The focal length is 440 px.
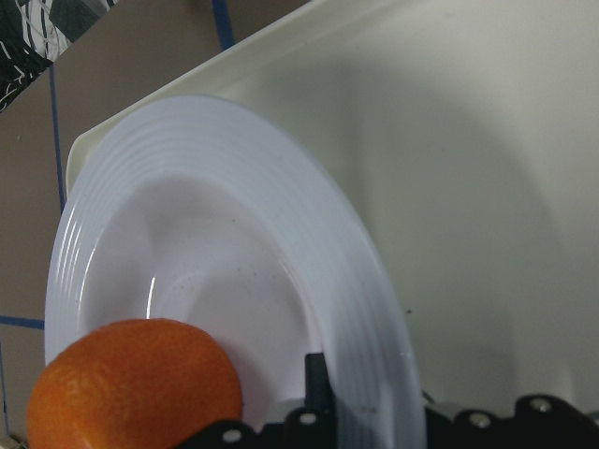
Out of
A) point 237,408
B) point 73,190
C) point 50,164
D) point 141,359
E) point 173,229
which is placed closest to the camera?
point 141,359

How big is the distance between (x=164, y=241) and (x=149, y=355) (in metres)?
0.061

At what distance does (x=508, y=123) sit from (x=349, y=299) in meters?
0.077

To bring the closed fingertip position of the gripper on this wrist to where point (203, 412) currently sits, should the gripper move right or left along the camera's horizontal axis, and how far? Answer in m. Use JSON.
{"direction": "left", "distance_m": 0.049}

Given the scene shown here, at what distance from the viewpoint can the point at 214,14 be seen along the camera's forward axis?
0.234 meters

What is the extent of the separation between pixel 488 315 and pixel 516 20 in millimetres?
95

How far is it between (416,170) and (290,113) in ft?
0.223

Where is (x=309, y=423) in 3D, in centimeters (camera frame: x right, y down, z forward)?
(0.2, 5.0, 11.0)

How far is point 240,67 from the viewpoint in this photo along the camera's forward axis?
0.216 metres

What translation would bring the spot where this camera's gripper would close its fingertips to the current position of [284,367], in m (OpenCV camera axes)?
(-0.018, 0.000, 0.017)

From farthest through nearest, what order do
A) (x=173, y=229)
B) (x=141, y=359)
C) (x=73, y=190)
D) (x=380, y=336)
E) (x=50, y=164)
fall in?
(x=50, y=164)
(x=73, y=190)
(x=173, y=229)
(x=141, y=359)
(x=380, y=336)

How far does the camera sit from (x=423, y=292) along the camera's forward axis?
0.518ft

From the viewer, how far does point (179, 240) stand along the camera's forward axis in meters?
0.205

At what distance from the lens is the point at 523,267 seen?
0.449 feet

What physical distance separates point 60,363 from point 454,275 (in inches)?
5.68

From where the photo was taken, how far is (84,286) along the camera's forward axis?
0.220 meters

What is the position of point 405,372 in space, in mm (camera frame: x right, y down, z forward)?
(26, 37, 107)

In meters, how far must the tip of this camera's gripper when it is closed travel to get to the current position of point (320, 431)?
0.054

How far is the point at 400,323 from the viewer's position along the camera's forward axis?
0.110 meters

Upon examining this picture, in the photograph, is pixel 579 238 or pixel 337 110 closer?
pixel 579 238

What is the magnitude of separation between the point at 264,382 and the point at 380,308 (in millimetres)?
90

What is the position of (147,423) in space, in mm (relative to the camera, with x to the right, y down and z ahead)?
(-52, 67, 146)

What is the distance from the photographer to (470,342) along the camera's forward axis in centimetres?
14.8

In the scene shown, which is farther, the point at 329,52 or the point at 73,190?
the point at 73,190

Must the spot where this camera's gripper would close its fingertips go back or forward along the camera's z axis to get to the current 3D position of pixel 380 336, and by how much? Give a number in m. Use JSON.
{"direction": "back", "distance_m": 0.049}

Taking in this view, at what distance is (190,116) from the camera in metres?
0.166
